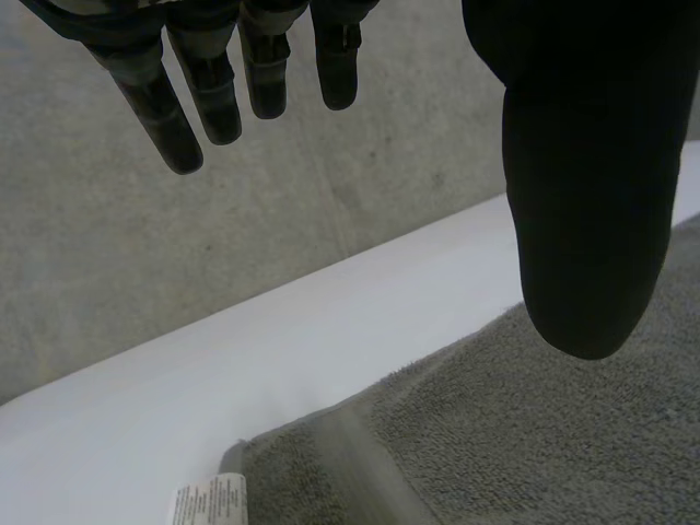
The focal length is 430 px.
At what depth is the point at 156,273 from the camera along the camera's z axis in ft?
2.084

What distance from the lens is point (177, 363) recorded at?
0.511 meters

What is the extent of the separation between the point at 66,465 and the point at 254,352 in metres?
0.190

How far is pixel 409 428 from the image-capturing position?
27.9 centimetres

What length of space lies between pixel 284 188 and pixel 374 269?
0.648 ft

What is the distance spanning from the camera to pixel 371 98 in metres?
0.714

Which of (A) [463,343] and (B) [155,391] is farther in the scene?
(B) [155,391]

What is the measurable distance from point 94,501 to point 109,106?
49.2cm

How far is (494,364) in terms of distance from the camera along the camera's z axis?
31.4 cm

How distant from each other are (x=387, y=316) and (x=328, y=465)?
20.8 cm

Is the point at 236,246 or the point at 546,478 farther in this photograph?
the point at 236,246

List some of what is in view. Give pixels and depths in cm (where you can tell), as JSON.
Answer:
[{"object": "towel", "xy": [546, 436], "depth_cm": 24.0}, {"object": "white care label", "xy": [207, 502]}]

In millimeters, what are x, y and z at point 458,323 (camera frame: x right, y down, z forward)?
(98, 52, 390)

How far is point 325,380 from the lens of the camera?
36.7cm

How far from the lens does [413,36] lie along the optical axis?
72.3 centimetres

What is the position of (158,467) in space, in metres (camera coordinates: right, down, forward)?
(-0.145, 0.152, 0.321)

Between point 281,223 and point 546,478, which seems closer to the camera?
point 546,478

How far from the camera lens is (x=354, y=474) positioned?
25.5 cm
